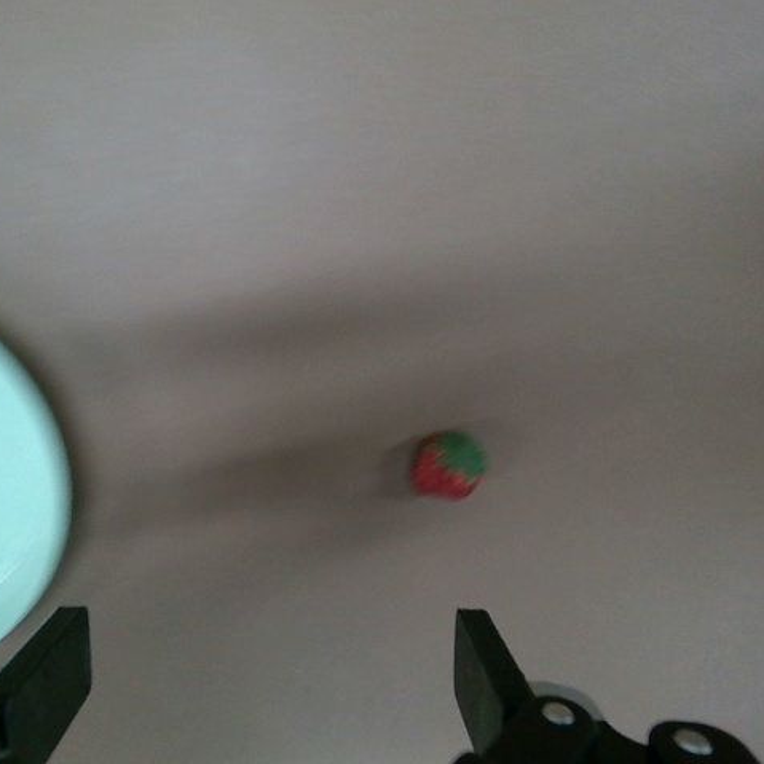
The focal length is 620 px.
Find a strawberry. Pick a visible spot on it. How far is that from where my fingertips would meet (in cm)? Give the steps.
Where the fingertips would meet: pixel (274, 621), depth ≈ 16.4 cm
Strawberry: pixel (447, 469), depth ≈ 29.3 cm
Forward = object depth − fingertip depth = 29.3 − 16.4 = 12.9 cm
Right of the fingertips ≈ 7.4 cm
Down from the fingertips ≈ -2.4 cm
Distance = √(forward² + right² + down²) = √(12.9² + 7.4² + (-2.4)²) = 15.1 cm
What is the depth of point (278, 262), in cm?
28.1
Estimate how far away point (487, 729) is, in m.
0.120
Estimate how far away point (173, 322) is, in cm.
28.2
